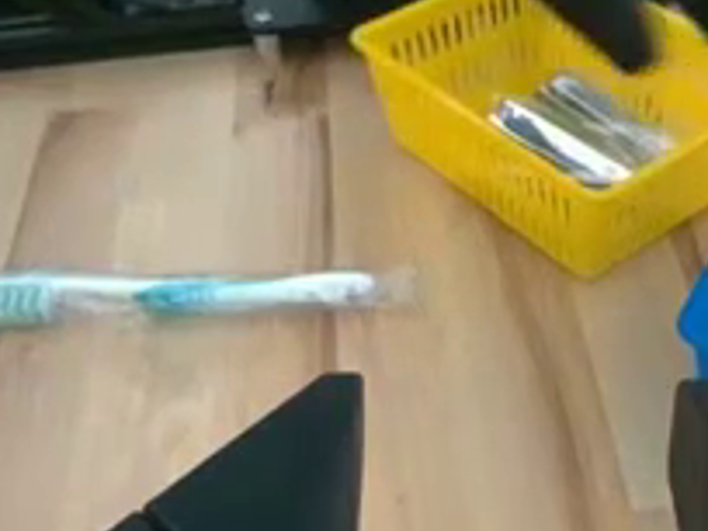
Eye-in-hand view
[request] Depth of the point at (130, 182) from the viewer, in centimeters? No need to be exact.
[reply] approx. 51 cm
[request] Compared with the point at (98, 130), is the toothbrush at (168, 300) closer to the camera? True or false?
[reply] true
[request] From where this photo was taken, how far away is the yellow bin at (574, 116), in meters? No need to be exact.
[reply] approx. 0.49 m
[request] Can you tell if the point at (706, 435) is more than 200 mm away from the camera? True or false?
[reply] false
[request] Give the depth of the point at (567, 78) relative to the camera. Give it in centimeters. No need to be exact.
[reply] approx. 51 cm
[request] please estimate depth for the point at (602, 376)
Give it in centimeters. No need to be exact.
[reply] approx. 40 cm
